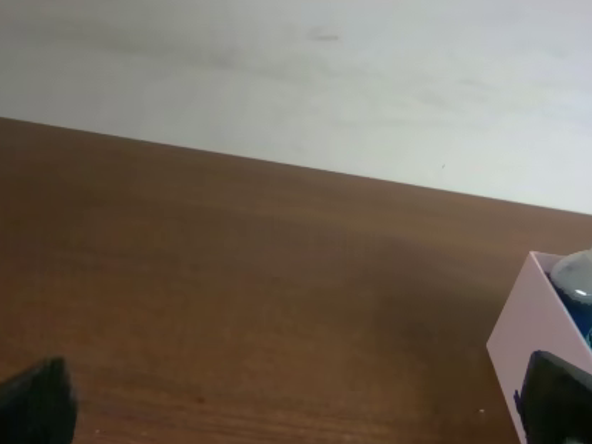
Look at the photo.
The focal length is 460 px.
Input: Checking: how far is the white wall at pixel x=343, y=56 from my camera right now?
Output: about 55.7cm
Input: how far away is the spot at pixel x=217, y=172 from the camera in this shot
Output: about 58.7cm
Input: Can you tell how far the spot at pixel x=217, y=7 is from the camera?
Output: about 54.4cm
